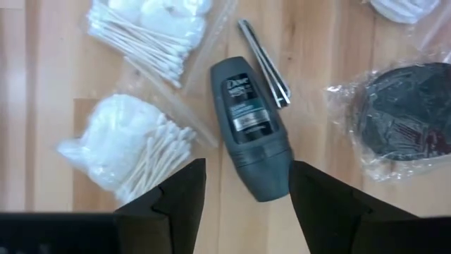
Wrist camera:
Locate the bagged dark disc @ (403, 113) first; is the dark grey roll-on deodorant @ (250, 123) on its left or right side in the image? Answer: left
i'm wondering: would 1 inch forward take the fingertips past the dark grey roll-on deodorant @ (250, 123)? Answer yes or no. Answer: no
Is the gripper's fingertip position short of the bagged dark disc @ (403, 113) after moving 1.8 inches forward? Answer yes or no. Answer: yes
